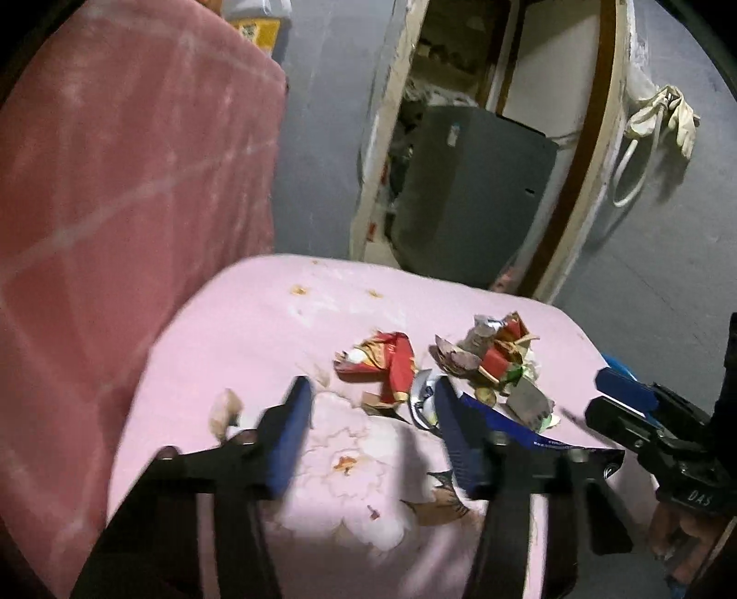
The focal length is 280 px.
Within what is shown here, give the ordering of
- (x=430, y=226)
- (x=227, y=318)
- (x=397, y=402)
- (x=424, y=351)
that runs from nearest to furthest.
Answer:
(x=397, y=402), (x=227, y=318), (x=424, y=351), (x=430, y=226)

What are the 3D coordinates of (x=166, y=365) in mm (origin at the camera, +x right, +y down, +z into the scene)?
(-132, 35, 145)

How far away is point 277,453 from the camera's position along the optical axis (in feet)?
0.23

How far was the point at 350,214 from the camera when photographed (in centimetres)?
65.6

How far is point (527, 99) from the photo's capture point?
3.563 ft

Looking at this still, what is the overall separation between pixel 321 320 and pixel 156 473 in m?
0.17

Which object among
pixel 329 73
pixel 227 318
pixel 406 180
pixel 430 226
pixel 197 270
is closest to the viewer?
pixel 227 318

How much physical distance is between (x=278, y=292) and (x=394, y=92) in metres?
0.55

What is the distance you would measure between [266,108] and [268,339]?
1.177ft

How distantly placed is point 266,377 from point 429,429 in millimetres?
102

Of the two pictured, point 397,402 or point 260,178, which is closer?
point 397,402

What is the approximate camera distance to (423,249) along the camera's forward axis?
119.9 centimetres

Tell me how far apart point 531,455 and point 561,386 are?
0.20m

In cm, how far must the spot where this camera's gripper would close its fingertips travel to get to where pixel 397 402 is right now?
3.6

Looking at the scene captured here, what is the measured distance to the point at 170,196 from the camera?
15.9 cm

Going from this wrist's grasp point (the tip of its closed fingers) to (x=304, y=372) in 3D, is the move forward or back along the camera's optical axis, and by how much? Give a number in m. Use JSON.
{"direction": "forward", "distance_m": 0.038}

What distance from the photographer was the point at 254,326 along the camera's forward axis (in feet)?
0.62

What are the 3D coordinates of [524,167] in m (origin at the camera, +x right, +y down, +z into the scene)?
(0.656, -0.605, 0.957)

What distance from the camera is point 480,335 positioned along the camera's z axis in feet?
0.66

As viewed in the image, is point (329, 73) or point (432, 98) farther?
point (432, 98)

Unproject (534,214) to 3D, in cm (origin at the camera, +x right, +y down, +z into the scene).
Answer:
(76.1, -44.8, 109.8)

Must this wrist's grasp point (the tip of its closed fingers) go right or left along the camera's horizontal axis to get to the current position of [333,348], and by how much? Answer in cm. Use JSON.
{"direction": "left", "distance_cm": 2.5}

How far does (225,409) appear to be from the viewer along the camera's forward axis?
0.427 ft

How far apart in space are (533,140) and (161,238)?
1286 mm

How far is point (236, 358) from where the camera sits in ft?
0.53

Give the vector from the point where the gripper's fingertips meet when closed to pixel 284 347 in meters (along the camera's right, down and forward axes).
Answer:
(-0.056, -0.011, 0.050)

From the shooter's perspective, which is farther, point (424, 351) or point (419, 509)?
point (424, 351)
